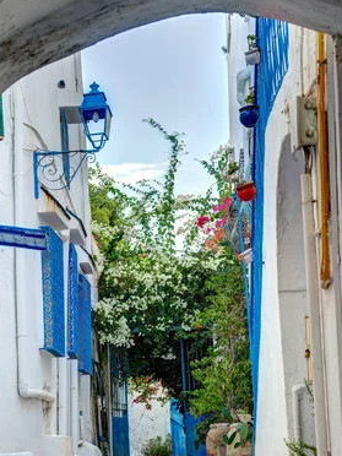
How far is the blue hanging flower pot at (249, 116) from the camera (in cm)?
867.2
